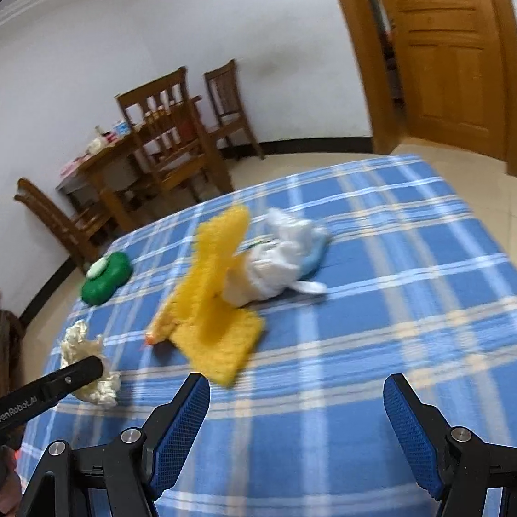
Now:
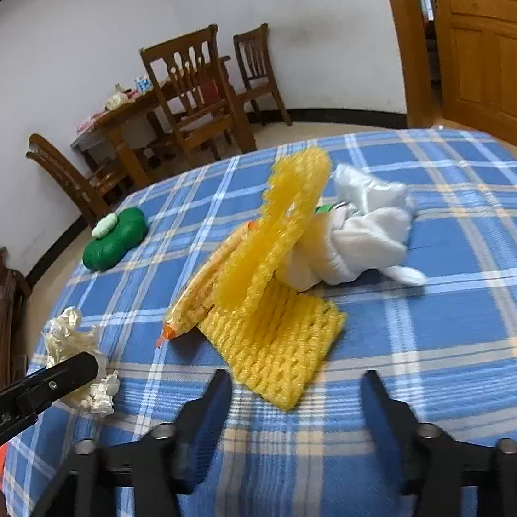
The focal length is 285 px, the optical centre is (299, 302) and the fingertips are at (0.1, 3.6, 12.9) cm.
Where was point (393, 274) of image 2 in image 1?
[298, 288]
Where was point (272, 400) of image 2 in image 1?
[214, 381]
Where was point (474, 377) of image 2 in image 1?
[362, 355]
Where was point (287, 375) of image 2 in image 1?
[223, 364]
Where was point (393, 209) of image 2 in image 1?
[288, 242]
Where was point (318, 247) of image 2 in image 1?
[243, 275]
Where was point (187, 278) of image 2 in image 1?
[162, 305]
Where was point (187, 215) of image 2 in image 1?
[164, 257]
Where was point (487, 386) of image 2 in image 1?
[372, 361]
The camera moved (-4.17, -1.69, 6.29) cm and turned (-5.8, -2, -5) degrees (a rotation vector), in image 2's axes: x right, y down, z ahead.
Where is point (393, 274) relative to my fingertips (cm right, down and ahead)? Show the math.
Match in image 1: (298, 288)
Lens distortion: small
Corrected for the turn = (298, 288) rotated by (5.8, 2, 5) degrees = (310, 259)
Disparity in x = 310 − 393 = -83 px
Pixels from centre = 310 − 299 = 11 px
Depth = (focal length × move right − pixels from centre × move ahead) ÷ disparity = (285 × (-4.17) − 11 × 6.29) ÷ (-83) = (-1188.45 − 69.19) ÷ (-83) = -1257.64 ÷ (-83) = 15.2 cm
Right of the camera ≈ 5.3 cm
Down from the camera ≈ -1.6 cm
Offset = (right, down, depth) − fingertips = (5.3, -1.6, 15.2) − (0.1, 3.6, 12.9) = (5.2, -5.2, 2.3) cm
Between the fingers? no
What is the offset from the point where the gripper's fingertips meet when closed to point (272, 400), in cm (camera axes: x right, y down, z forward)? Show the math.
Match in image 1: (214, 381)
Lens distortion: small
Corrected for the turn = (214, 381) rotated by (5.8, 2, 5) degrees = (221, 343)
Disparity in y = 343 − 400 = -57 px
Pixels from centre = 343 − 302 = 41 px
Depth = (focal length × move down − pixels from centre × move ahead) ÷ disparity = (285 × (-1.69) − 41 × 6.29) ÷ (-57) = (-481.65 − 257.89) ÷ (-57) = -739.54 ÷ (-57) = 13.0 cm
Right of the camera ≈ -1.3 cm
Down from the camera ≈ 4.7 cm
Offset = (right, down, depth) − fingertips = (-1.3, 4.7, 13.0) − (0.1, 3.6, 12.9) = (-1.4, 1.1, 0.1) cm
Between the fingers? maybe
